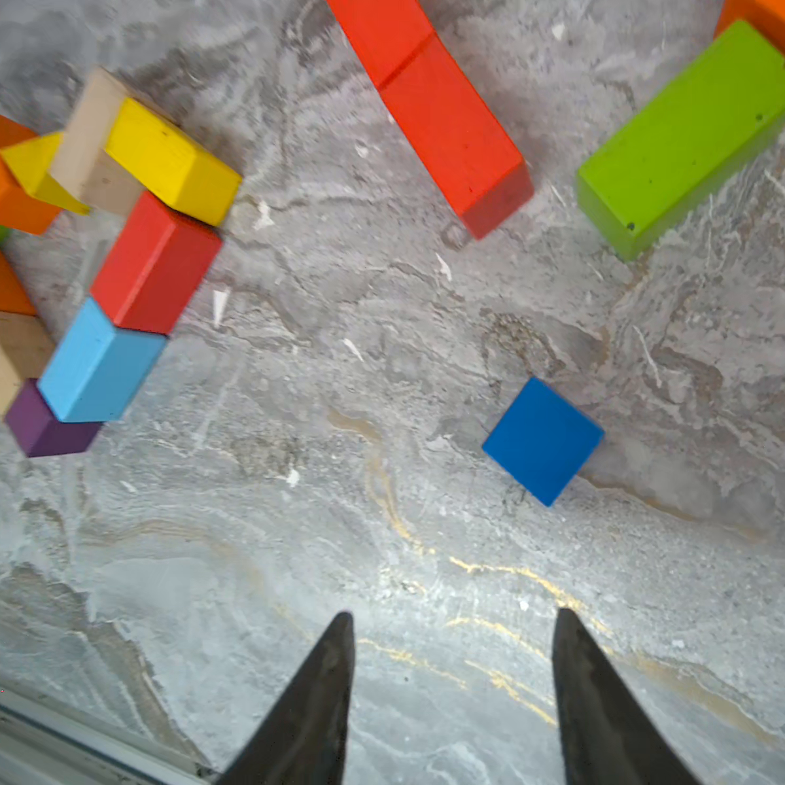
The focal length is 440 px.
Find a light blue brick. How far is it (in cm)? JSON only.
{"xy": [99, 364], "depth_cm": 21.9}
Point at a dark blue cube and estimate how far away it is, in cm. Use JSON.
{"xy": [543, 439], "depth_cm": 14.6}
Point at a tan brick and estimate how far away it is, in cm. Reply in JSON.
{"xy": [5, 356], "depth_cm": 24.0}
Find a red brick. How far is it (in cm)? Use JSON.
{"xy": [156, 261], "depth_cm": 20.9}
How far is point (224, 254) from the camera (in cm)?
22.9
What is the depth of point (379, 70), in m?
0.171
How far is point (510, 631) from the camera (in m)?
0.177
